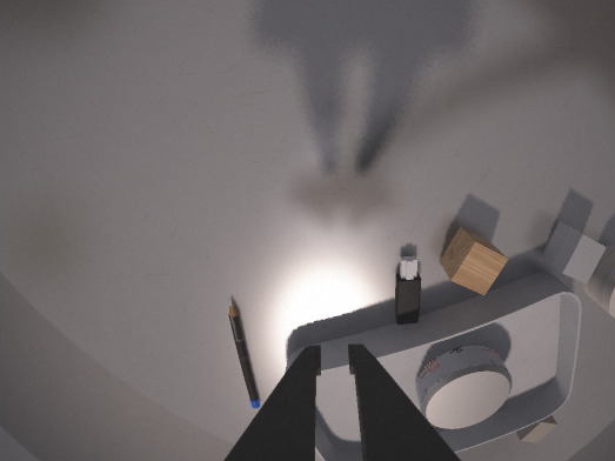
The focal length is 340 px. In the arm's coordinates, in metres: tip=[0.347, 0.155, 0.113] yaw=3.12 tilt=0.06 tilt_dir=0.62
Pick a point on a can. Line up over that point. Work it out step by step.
Can: at (462, 387)
Going straight down, the gripper lands at: (337, 269)
Offset right in the image ≈ 0.101 m
Offset up in the image ≈ -0.097 m
Image right, in the arm's axes = (cos(yaw), sin(yaw)) = (cos(3.12), sin(3.12)) = (-1.000, 0.022)
Image up, in the arm's axes = (-sin(yaw), cos(yaw)) = (-0.022, -1.000)
Move = offset right × image right + offset up × image up = 0.101 × (-1.000, 0.022) + (-0.097) × (-0.022, -1.000) = (-0.099, 0.099) m
Goal = tip + move = (0.347, 0.155) + (-0.099, 0.099) = (0.248, 0.254) m
Distance to move = √((-0.099)² + 0.099²) = 0.140 m
Lined up already (within 0.02 m)? 0.140 ≥ 0.02, so no
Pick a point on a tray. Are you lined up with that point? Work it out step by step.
Tray: at (516, 339)
Going straight down, the gripper lands at: (337, 269)
Offset right in the image ≈ 0.163 m
Offset up in the image ≈ -0.083 m
Image right, in the arm's axes = (cos(yaw), sin(yaw)) = (cos(3.12), sin(3.12)) = (-1.000, 0.022)
Image up, in the arm's axes = (-sin(yaw), cos(yaw)) = (-0.022, -1.000)
Move = offset right × image right + offset up × image up = 0.163 × (-1.000, 0.022) + (-0.083) × (-0.022, -1.000) = (-0.161, 0.087) m
Goal = tip + move = (0.347, 0.155) + (-0.161, 0.087) = (0.186, 0.242) m
Distance to move = √((-0.161)² + 0.087²) = 0.183 m
Lined up (within 0.02 m)? 0.183 ≥ 0.02, so no
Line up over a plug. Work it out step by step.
Plug: at (407, 292)
Going straight down, the gripper lands at: (337, 269)
Offset right in the image ≈ 0.051 m
Offset up in the image ≈ -0.015 m
Image right, in the arm's axes = (cos(yaw), sin(yaw)) = (cos(3.12), sin(3.12)) = (-1.000, 0.022)
Image up, in the arm's axes = (-sin(yaw), cos(yaw)) = (-0.022, -1.000)
Move = offset right × image right + offset up × image up = 0.051 × (-1.000, 0.022) + (-0.015) × (-0.022, -1.000) = (-0.051, 0.016) m
Goal = tip + move = (0.347, 0.155) + (-0.051, 0.016) = (0.296, 0.171) m
Distance to move = √((-0.051)² + 0.016²) = 0.053 m
Lined up already (within 0.02 m)? 0.053 ≥ 0.02, so no
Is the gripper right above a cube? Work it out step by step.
Cube: at (473, 261)
Going straight down, the gripper lands at: (337, 269)
Offset right in the image ≈ 0.093 m
Offset up in the image ≈ 0.016 m
Image right, in the arm's axes = (cos(yaw), sin(yaw)) = (cos(3.12), sin(3.12)) = (-1.000, 0.022)
Image up, in the arm's axes = (-sin(yaw), cos(yaw)) = (-0.022, -1.000)
Move = offset right × image right + offset up × image up = 0.093 × (-1.000, 0.022) + 0.016 × (-0.022, -1.000) = (-0.093, -0.014) m
Goal = tip + move = (0.347, 0.155) + (-0.093, -0.014) = (0.254, 0.141) m
Distance to move = √((-0.093)² + (-0.014)²) = 0.094 m
Lined up (within 0.02 m)? 0.094 ≥ 0.02, so no
